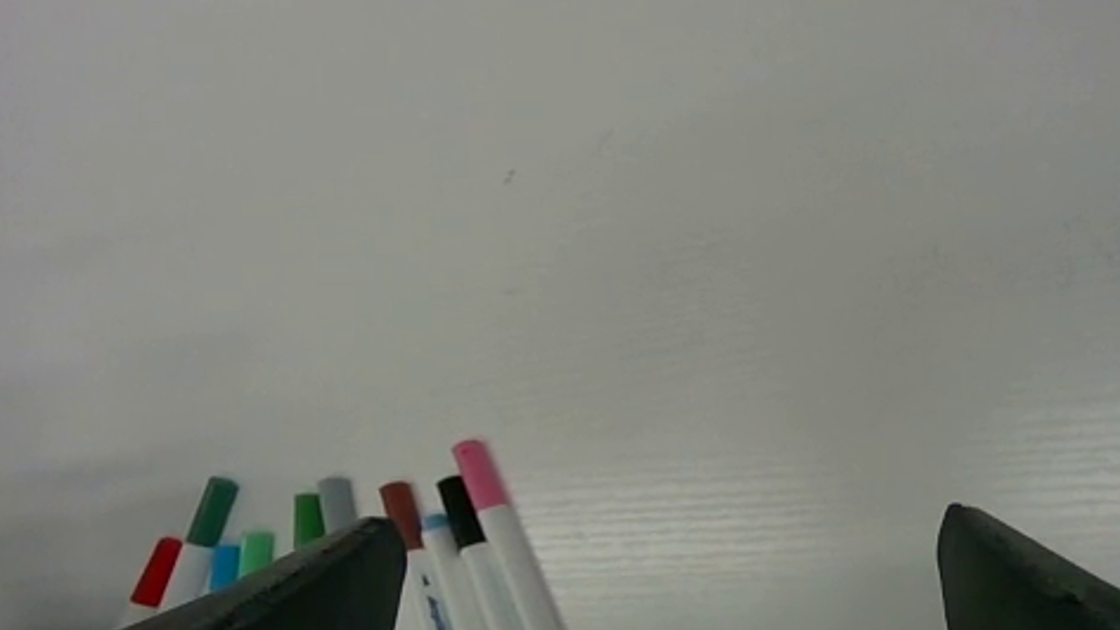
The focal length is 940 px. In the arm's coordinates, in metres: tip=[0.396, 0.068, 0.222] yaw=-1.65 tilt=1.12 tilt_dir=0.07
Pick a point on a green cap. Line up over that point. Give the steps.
Green cap: at (219, 493)
Going straight down, the gripper lands at: (855, 579)
Gap right in the image: about -0.279 m
Gap up in the image: about 0.043 m
Image right, in the arm's axes = (cos(yaw), sin(yaw)) = (cos(-1.65), sin(-1.65)) = (-0.079, -0.997)
Image up, in the arm's axes = (-sin(yaw), cos(yaw)) = (0.997, -0.079)
Move = gap right * image right + gap up * image up = -0.279 * (-0.079, -0.997) + 0.043 * (0.997, -0.079) = (0.065, 0.275) m
New position = tip + move = (0.396, 0.068) + (0.065, 0.275) = (0.461, 0.343) m
Distance to move = sqrt(0.065^2 + 0.275^2) = 0.283 m
Lined up before moving (within 0.02 m)? 0.283 >= 0.02, so no
